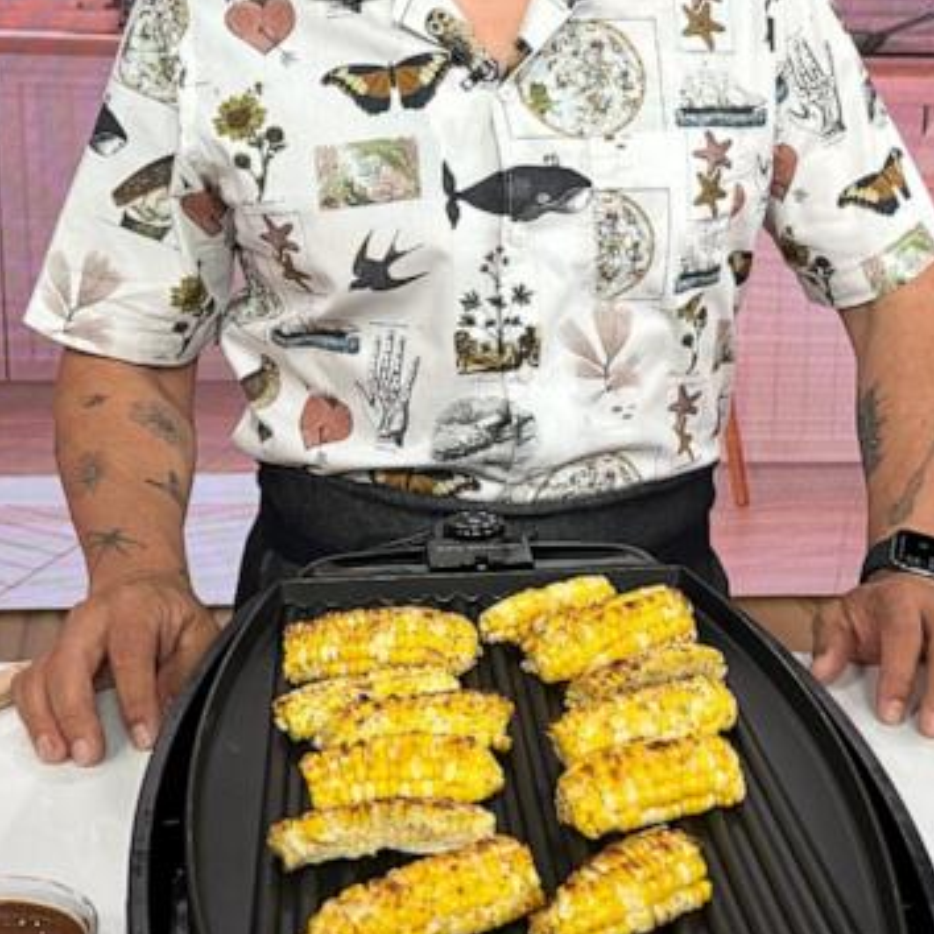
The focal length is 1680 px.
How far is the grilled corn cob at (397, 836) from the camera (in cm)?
76.5
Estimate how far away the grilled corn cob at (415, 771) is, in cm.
81.8
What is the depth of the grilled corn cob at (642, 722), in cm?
85.5
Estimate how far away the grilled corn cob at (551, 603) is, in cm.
99.1
